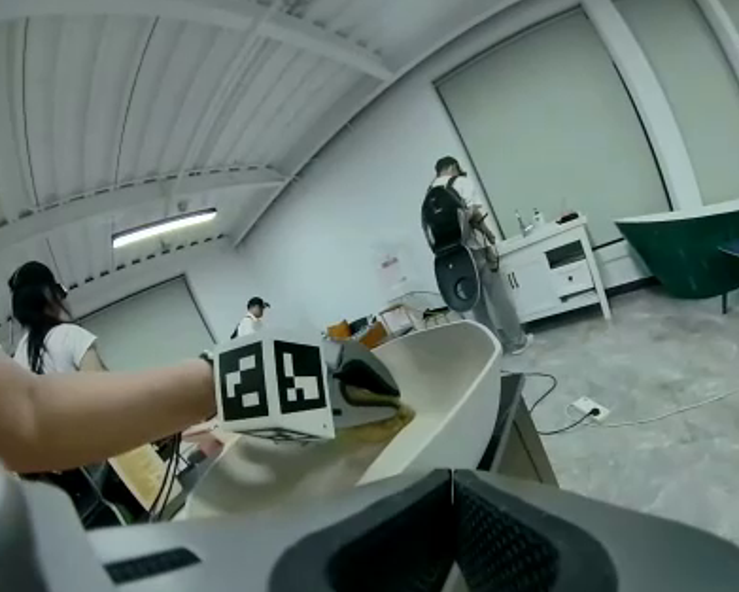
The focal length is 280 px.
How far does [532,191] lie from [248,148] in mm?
2850

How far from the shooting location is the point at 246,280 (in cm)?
475.4

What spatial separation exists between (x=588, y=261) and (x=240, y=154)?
11.259 feet

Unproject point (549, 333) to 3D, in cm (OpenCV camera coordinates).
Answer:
(140.2, 27.7, 193.8)

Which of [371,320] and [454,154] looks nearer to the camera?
[454,154]

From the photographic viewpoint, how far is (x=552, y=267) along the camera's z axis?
1.811 metres

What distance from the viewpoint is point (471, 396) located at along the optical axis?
0.138 m

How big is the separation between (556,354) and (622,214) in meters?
1.422

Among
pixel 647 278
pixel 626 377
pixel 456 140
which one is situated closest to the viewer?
pixel 626 377

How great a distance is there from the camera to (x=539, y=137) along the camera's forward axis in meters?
2.049

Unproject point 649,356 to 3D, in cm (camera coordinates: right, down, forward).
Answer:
(143.8, 28.4, 100.5)

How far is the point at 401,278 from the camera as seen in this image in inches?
122.53

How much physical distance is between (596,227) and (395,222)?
197.6cm

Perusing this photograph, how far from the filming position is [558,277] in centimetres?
178.1

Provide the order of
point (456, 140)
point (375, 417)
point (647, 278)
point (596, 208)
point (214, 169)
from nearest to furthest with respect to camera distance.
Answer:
point (375, 417) < point (647, 278) < point (596, 208) < point (456, 140) < point (214, 169)

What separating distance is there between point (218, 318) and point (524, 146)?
4480 mm

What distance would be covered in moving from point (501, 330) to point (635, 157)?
6.132 feet

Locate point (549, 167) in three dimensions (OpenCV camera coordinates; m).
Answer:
(1.465, -1.176, 2.070)

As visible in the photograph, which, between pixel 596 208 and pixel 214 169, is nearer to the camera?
pixel 596 208

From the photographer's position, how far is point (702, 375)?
0.664 metres

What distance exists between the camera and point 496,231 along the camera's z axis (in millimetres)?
2508

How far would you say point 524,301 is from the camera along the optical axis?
6.545ft

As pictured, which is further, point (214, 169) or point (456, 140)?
point (214, 169)
